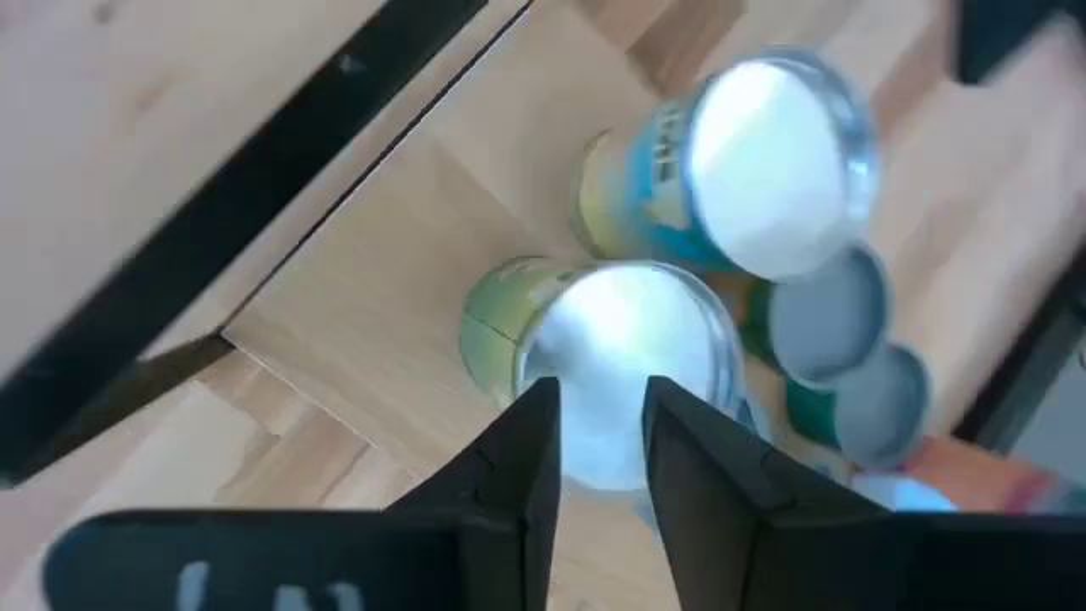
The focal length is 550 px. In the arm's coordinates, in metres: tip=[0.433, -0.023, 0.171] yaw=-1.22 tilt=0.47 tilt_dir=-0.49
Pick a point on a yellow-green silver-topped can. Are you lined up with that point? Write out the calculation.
Yellow-green silver-topped can: at (620, 367)
Spot straight below the gripper: (514, 360)
Error right in the picture ≈ 0.021 m
Error up in the picture ≈ 0.001 m
Picture right, in the arm's axes = (cos(yaw), sin(yaw)) = (cos(-1.22), sin(-1.22)) = (0.344, -0.939)
Picture up, in the arm's axes = (-sin(yaw), cos(yaw)) = (0.939, 0.344)
Move = error right * picture right + error up * picture up = 0.021 * (0.344, -0.939) + 0.001 * (0.939, 0.344) = (0.008, -0.019) m
New position = tip + move = (0.433, -0.023) + (0.008, -0.019) = (0.441, -0.042) m
Length of the move = sqrt(0.008^2 + (-0.019)^2) = 0.021 m
Lined up (within 0.02 m)? 0.021 >= 0.02, so no
